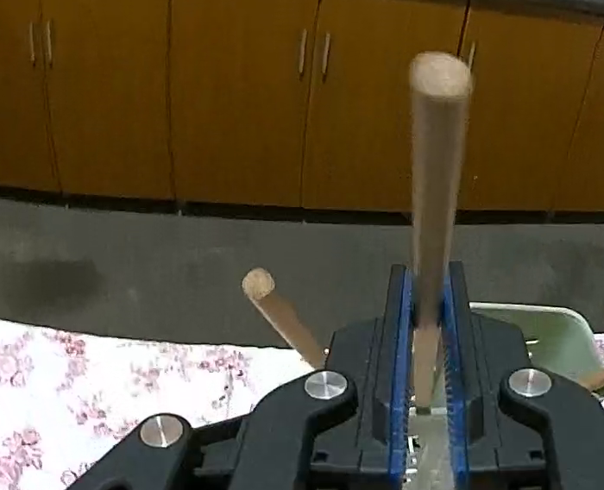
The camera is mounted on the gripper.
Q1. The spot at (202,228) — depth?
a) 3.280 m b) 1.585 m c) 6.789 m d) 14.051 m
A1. b) 1.585 m

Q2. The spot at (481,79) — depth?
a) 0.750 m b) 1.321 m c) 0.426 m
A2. b) 1.321 m

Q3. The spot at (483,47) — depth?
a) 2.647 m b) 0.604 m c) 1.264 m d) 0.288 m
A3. c) 1.264 m

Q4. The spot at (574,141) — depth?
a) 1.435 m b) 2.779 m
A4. a) 1.435 m

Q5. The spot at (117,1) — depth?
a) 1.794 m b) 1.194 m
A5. b) 1.194 m

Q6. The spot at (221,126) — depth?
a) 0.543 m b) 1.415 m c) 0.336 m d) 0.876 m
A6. b) 1.415 m

